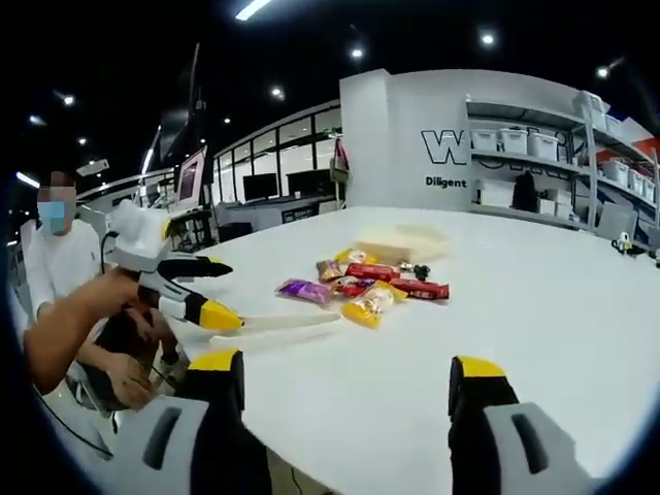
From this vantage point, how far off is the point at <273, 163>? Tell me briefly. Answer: Close to 4.18 m.
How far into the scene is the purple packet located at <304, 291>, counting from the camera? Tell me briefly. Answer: Roughly 0.28 m.
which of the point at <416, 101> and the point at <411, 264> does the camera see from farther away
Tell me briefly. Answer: The point at <416, 101> is more distant.
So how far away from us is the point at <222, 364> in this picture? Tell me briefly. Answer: Somewhere near 0.08 m.
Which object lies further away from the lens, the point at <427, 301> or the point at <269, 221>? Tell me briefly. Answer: the point at <269, 221>
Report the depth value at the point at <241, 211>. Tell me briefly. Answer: 2.57 m from the camera.
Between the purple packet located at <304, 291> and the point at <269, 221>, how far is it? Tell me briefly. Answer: About 2.27 m, straight-line.
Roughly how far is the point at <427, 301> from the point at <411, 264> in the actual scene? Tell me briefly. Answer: Just about 0.12 m.
